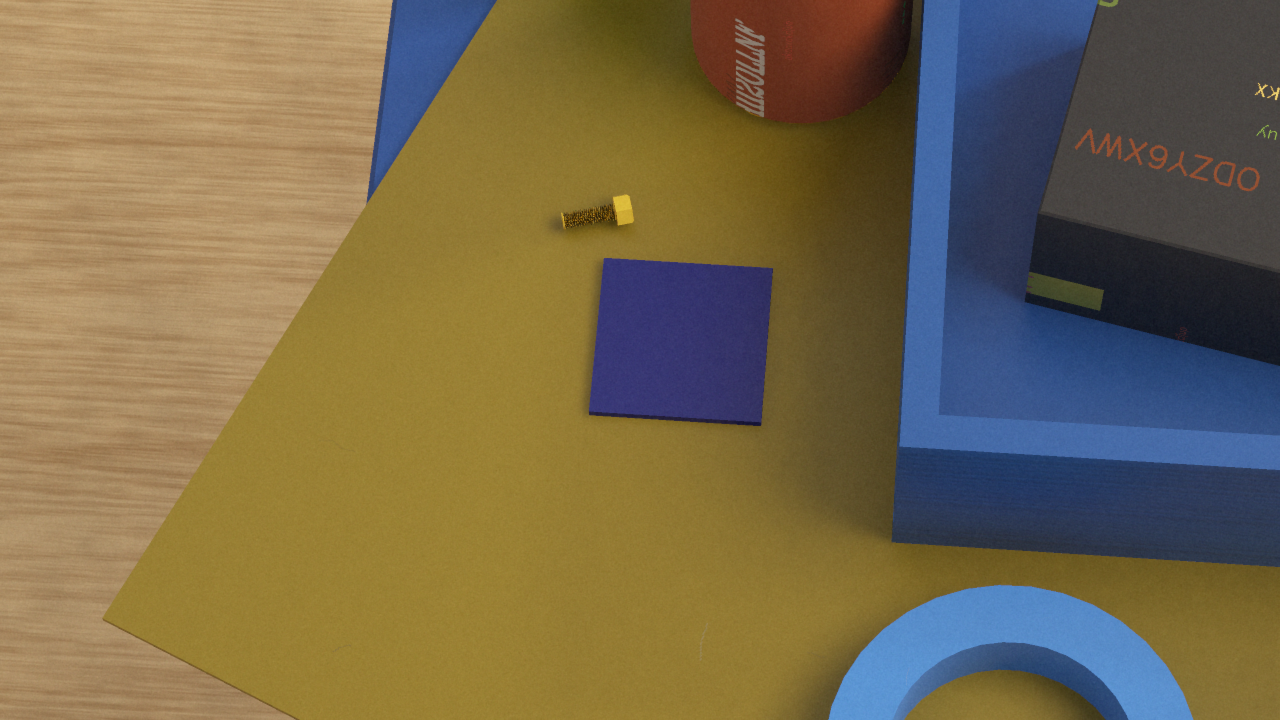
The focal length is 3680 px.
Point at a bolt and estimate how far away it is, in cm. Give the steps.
Pixel: (607, 211)
Edge pixels: (562, 221), (631, 207)
Apparent size = sqrt((631 - 562)**2 + (221 - 207)**2) = 70 px
True size ~ 2.4 cm
Distance from the camera = focal length * true size / apparent size = 3680 * 2.4 / 70 = 126.2 cm
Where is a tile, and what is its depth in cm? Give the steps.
Pixel: (681, 342)
Edge pixels: (596, 336), (766, 347)
Apparent size = sqrt((766 - 596)**2 + (347 - 336)**2) = 170 px
True size ~ 5.5 cm
Distance from the camera = focal length * true size / apparent size = 3680 * 5.5 / 170 = 119.1 cm
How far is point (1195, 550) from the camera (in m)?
1.153
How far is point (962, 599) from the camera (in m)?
1.132
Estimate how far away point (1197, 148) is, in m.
1.148
